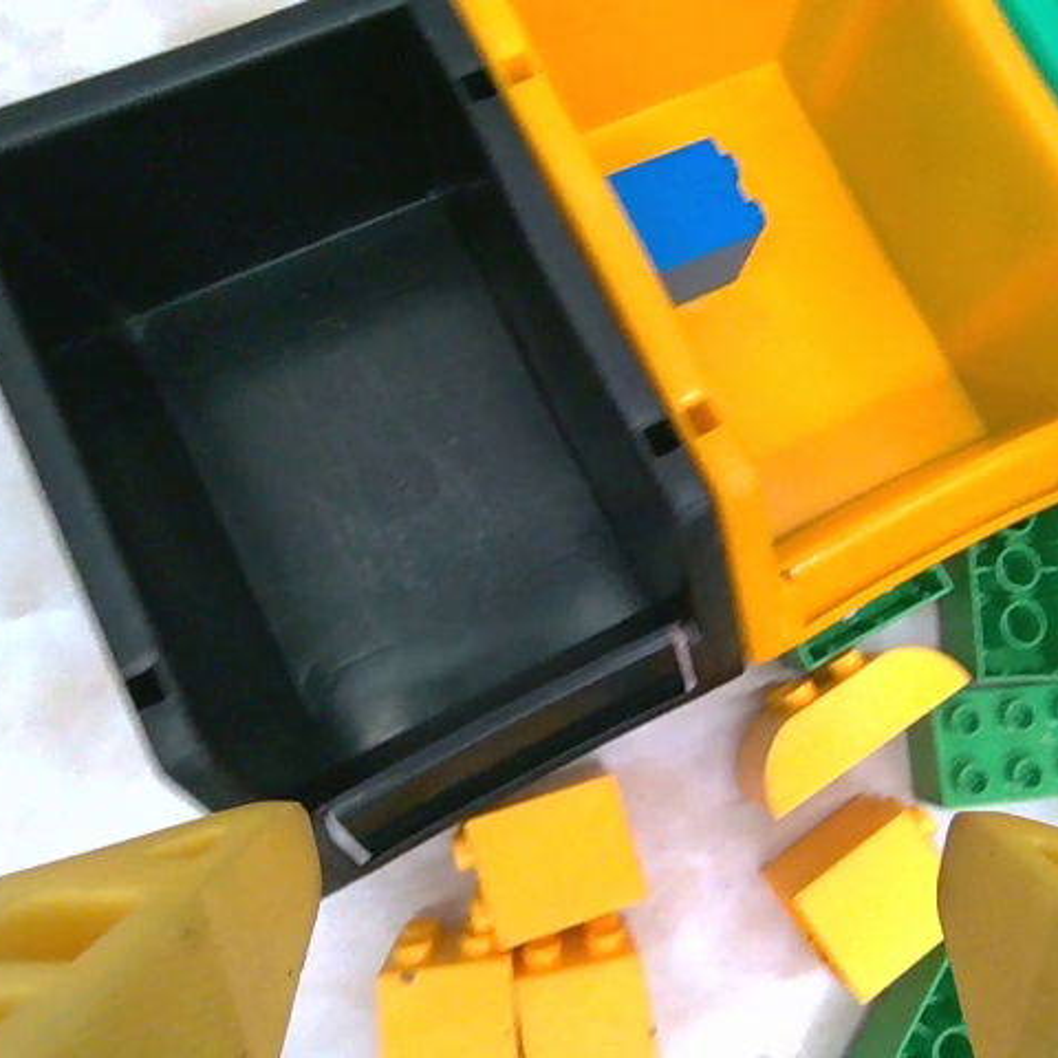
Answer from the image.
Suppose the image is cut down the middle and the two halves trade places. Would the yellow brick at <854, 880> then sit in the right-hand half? No
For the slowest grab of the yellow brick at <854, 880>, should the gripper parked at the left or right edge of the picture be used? Left
